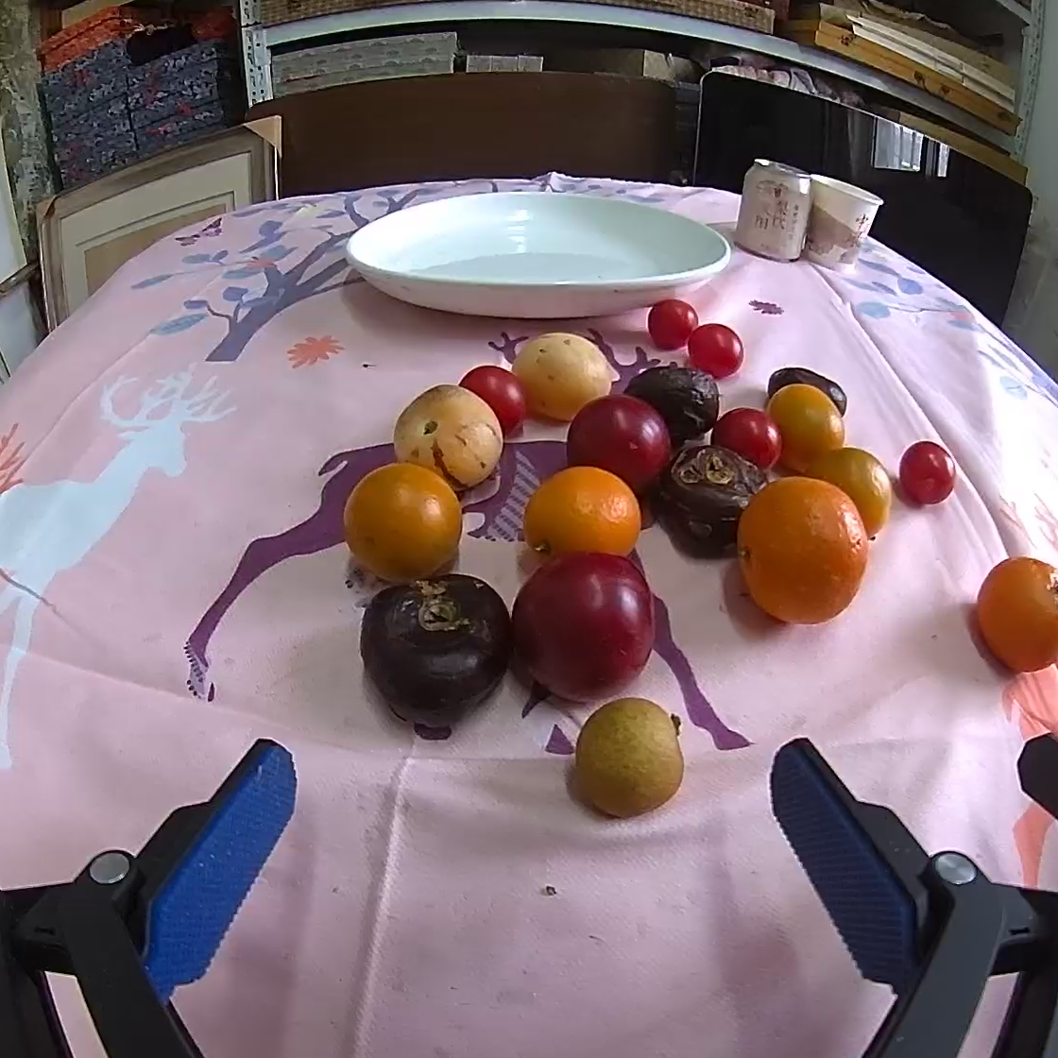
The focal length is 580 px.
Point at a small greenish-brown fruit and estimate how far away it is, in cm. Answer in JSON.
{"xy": [628, 758], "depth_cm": 12.9}
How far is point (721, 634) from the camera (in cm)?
18.0
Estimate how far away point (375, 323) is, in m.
0.308
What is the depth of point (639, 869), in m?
0.131
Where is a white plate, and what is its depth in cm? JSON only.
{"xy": [539, 250], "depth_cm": 38.4}
